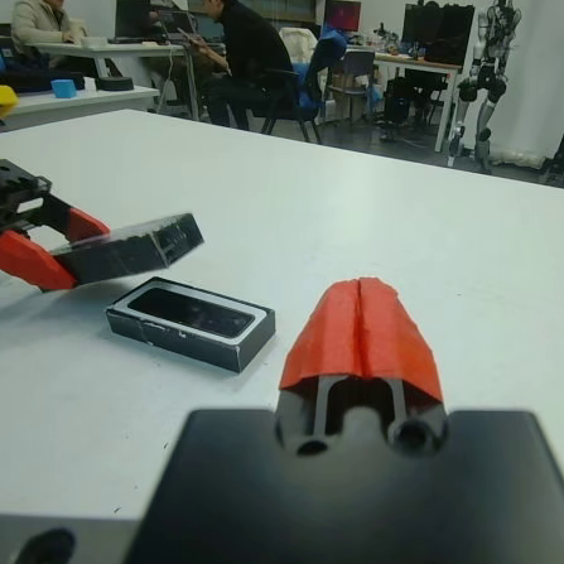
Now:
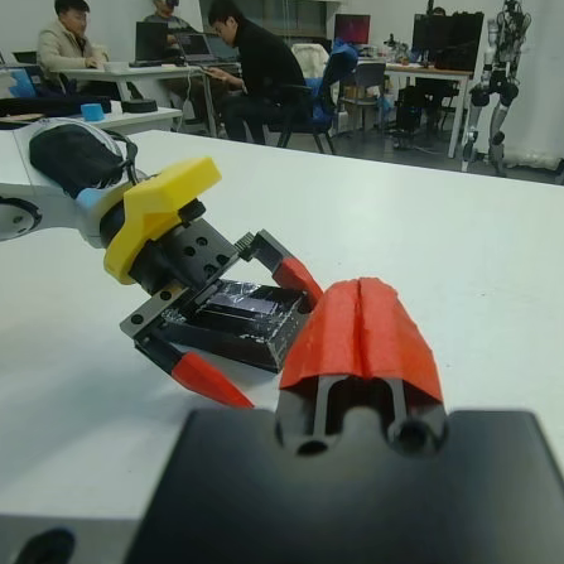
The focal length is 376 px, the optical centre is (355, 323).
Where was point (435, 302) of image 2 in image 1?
[418, 301]
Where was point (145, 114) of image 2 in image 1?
[120, 92]
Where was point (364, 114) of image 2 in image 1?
[351, 103]
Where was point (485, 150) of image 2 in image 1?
[471, 146]
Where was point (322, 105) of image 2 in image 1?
[308, 92]
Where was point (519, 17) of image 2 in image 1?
[509, 12]
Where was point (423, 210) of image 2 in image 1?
[408, 205]
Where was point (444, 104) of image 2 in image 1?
[433, 97]
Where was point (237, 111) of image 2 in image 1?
[221, 94]
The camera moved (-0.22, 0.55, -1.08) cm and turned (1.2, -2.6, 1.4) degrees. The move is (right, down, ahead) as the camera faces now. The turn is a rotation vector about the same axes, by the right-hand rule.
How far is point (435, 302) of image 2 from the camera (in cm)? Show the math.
Match in image 1: (418, 301)
Lens distortion: small
Without the rotation = (418, 301) rotated by (-1.2, 2.6, -1.4) degrees = (435, 307)
Parallax in y = 307 − 302 = 5 px, too small to triangulate
Depth ≈ 34.0 cm
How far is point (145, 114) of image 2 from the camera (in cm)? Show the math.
Match in image 1: (120, 92)
Lens distortion: small
Without the rotation = (120, 92) rotated by (-1.2, 2.6, -1.4) degrees = (141, 114)
Parallax in x = 141 − 145 = -4 px, too small to triangulate
Depth ≈ 107.4 cm
